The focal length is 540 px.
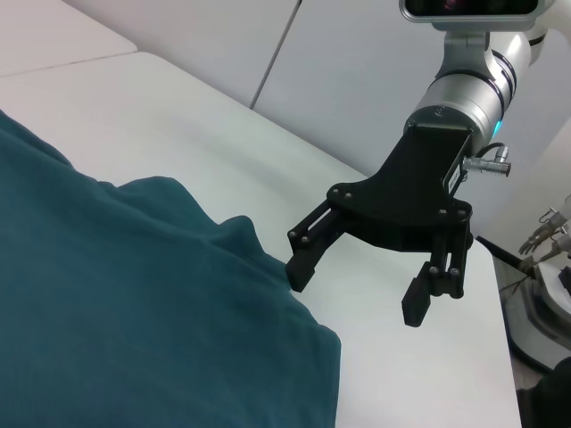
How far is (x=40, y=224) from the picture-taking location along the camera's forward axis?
15.59 inches

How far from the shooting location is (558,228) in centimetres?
196.6

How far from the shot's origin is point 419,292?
0.294m

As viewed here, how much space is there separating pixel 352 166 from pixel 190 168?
30.7cm

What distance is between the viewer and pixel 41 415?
281 millimetres

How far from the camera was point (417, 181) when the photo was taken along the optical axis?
332 mm

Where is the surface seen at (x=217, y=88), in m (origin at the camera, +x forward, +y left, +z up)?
(0.819, 0.093, 0.194)

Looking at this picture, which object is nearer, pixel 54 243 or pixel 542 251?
pixel 54 243

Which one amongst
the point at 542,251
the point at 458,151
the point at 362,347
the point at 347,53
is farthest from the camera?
the point at 542,251

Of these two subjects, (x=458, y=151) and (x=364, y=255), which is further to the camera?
(x=364, y=255)

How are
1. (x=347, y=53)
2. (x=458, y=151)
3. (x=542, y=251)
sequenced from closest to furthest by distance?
(x=458, y=151) → (x=347, y=53) → (x=542, y=251)

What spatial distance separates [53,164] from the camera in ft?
1.479

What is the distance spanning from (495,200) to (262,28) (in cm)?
40.2

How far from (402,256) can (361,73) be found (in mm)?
270

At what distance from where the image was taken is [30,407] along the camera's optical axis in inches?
11.06

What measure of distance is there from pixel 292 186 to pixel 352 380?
29.0cm

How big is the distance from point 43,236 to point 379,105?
506mm

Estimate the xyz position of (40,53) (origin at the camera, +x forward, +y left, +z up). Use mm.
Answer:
(637, 277, 190)

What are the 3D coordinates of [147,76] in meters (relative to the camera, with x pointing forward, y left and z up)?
(0.734, 0.177, 0.190)

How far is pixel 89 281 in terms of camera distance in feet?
1.219

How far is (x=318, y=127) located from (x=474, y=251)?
0.278m

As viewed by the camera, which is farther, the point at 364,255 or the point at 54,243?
the point at 364,255

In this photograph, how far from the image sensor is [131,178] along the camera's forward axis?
50.4 cm
